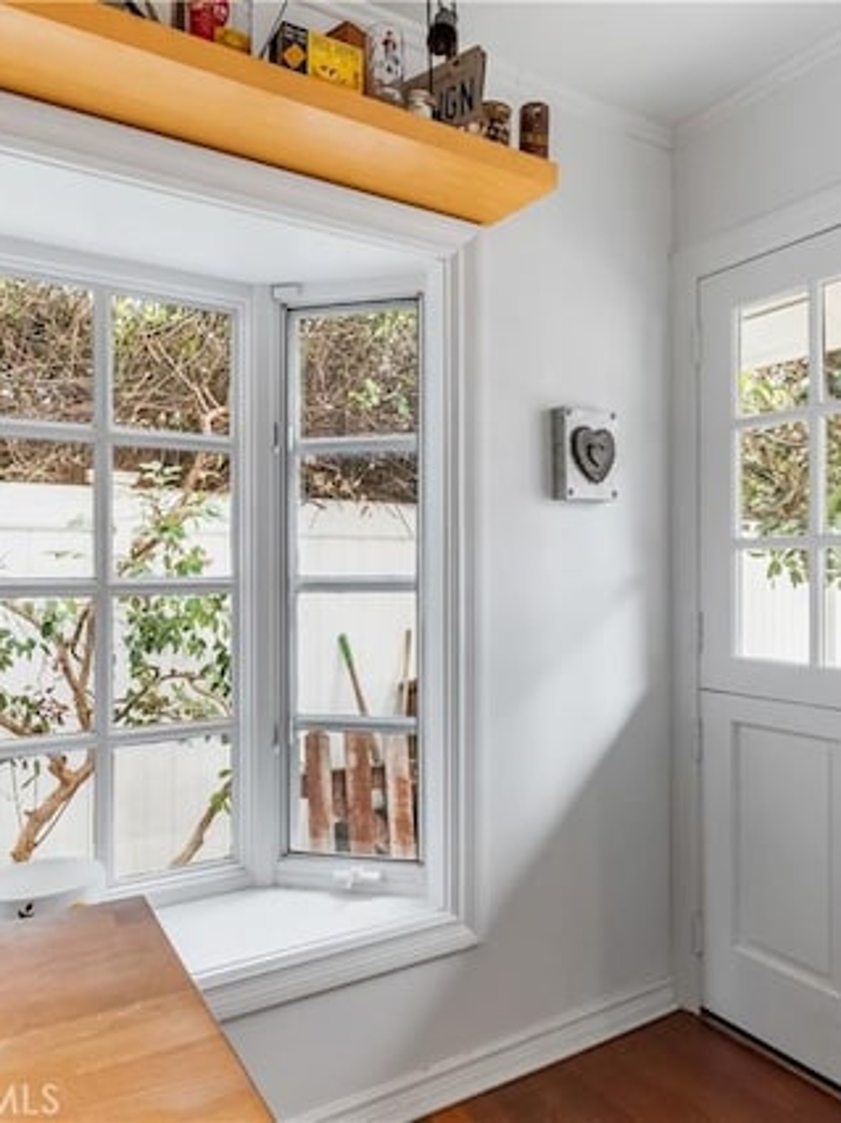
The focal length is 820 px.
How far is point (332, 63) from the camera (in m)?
1.432
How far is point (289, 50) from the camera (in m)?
1.400
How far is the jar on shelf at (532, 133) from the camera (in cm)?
170.8
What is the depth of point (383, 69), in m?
1.524
